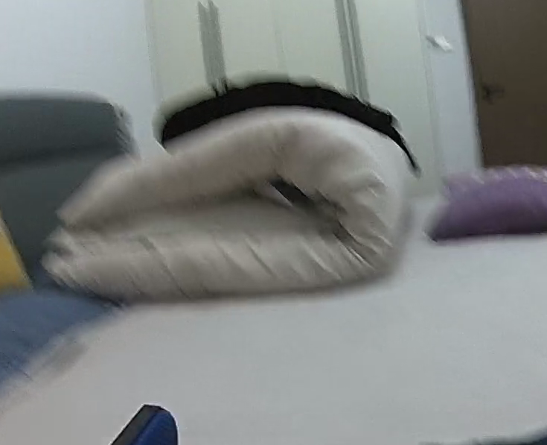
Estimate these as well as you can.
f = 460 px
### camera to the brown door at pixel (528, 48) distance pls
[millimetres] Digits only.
2598

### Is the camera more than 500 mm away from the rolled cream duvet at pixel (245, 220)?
yes

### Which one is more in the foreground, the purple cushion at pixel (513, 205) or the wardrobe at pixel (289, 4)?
purple cushion

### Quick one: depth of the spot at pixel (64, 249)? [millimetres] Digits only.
1187

